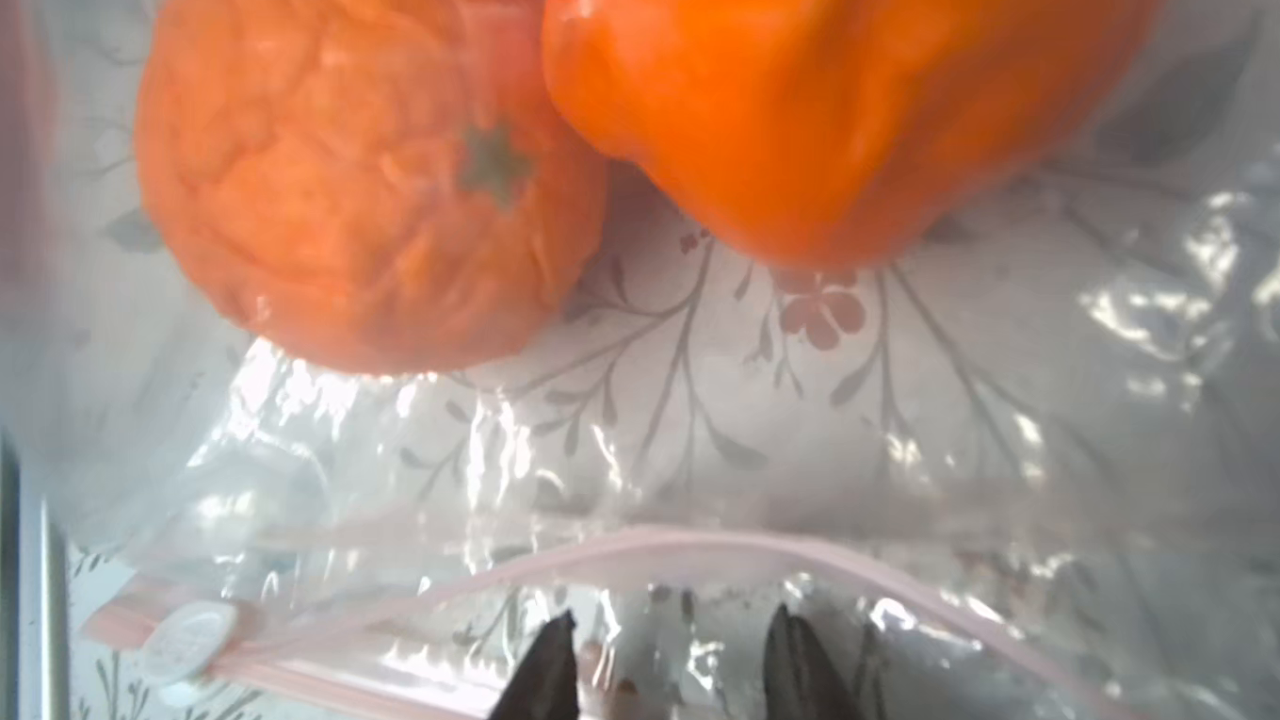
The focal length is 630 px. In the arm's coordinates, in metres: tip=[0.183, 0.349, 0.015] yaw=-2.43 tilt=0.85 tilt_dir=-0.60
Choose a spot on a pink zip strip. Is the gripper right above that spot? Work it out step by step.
Pink zip strip: at (686, 541)
Where the gripper would land: (696, 649)
Gap right in the image ≈ -0.003 m
Gap up in the image ≈ 0.015 m
Image right, in the arm's axes = (cos(yaw), sin(yaw)) = (cos(-2.43), sin(-2.43)) = (-0.757, -0.653)
Image up, in the arm's axes = (-sin(yaw), cos(yaw)) = (0.653, -0.757)
Move = gap right × image right + gap up × image up = -0.003 × (-0.757, -0.653) + 0.015 × (0.653, -0.757) = (0.012, -0.009) m
New position = tip + move = (0.183, 0.349) + (0.012, -0.009) = (0.195, 0.340) m
Length of the move = √(0.012² + (-0.009)²) = 0.015 m
Lined up (within 0.02 m)? 0.015 < 0.02, so yes
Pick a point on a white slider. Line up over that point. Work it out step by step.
White slider: at (192, 646)
Where the gripper would land: (696, 649)
Gap right in the image ≈ -0.109 m
Gap up in the image ≈ -0.004 m
Image right, in the arm's axes = (cos(yaw), sin(yaw)) = (cos(-2.43), sin(-2.43)) = (-0.757, -0.653)
Image up, in the arm's axes = (-sin(yaw), cos(yaw)) = (0.653, -0.757)
Move = gap right × image right + gap up × image up = -0.109 × (-0.757, -0.653) + (-0.004) × (0.653, -0.757) = (0.080, 0.074) m
New position = tip + move = (0.183, 0.349) + (0.080, 0.074) = (0.263, 0.423) m
Length of the move = √(0.080² + 0.074²) = 0.109 m
Lined up to begin with (within 0.02 m)? 0.109 ≥ 0.02, so no
